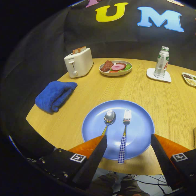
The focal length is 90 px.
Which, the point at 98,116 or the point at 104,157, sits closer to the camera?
the point at 104,157

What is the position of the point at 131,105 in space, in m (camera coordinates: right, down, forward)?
(0.108, 0.028, 0.271)

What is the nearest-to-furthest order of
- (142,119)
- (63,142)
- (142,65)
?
(142,119) → (63,142) → (142,65)

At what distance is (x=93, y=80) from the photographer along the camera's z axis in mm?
484

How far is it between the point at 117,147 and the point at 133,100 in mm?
197

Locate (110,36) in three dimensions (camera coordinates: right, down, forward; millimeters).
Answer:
(40, -591, 587)

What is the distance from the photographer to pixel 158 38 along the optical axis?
15.92 inches

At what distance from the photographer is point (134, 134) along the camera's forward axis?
8.20 inches

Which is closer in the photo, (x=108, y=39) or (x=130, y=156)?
(x=130, y=156)

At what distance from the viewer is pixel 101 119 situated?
0.274 metres

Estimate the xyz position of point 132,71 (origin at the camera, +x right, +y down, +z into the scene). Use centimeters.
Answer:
(19.2, -18.4, 47.8)

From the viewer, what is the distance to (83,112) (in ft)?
1.085

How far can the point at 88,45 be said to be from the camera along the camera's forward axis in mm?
744

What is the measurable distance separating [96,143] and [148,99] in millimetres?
268

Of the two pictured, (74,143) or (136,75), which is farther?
(136,75)

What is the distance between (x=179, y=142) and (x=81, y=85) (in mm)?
505

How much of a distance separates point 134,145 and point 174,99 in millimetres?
259

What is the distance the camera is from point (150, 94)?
1.015ft

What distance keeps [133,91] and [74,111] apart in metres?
0.258

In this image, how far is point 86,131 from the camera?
246 millimetres

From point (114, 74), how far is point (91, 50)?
21.36 inches

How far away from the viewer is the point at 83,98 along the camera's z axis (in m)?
0.393

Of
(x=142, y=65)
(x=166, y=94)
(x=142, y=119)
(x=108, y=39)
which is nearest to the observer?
(x=142, y=119)
